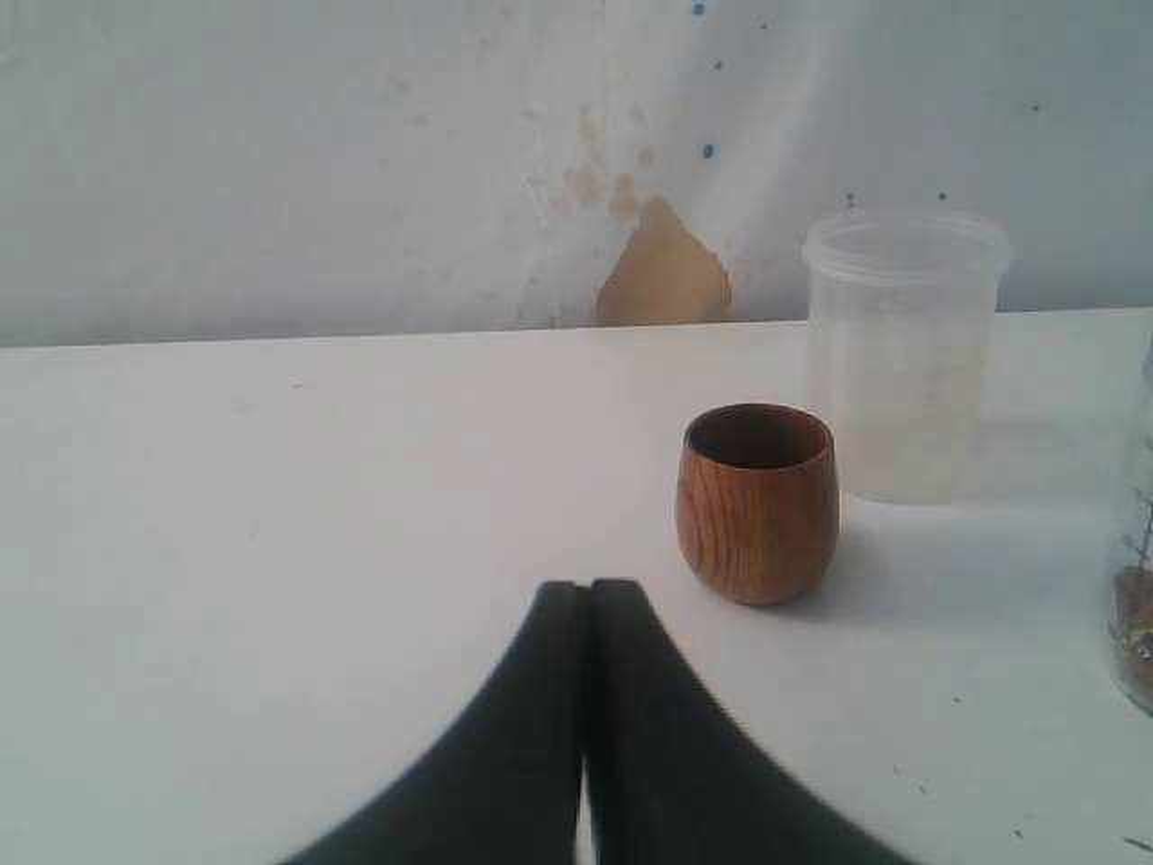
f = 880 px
Bucketing x into two bins where bin 0 is the right half, which does the wooden cup near (759,500) fall in, column 1 or column 0?

column 0

To turn away from the wooden cup near (759,500), should the wrist camera pan right or left?

left

Which side edge of the frame is the frosted plastic cup near (903,278) closest to: right or left?

right

